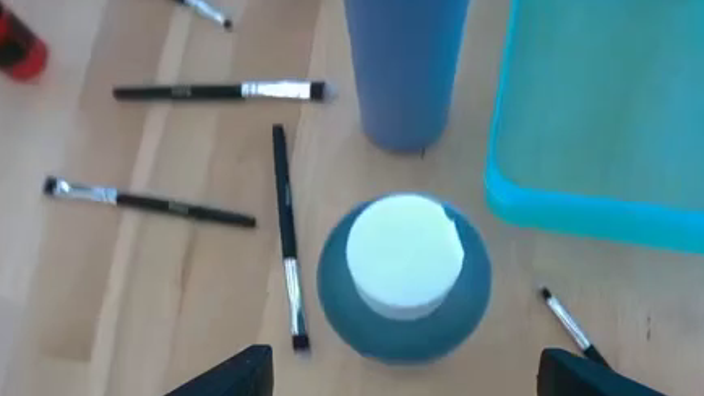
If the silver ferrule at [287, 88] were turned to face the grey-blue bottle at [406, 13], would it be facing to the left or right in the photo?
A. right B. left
A.
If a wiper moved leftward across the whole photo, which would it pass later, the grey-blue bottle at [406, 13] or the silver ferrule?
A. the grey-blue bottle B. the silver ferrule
B.
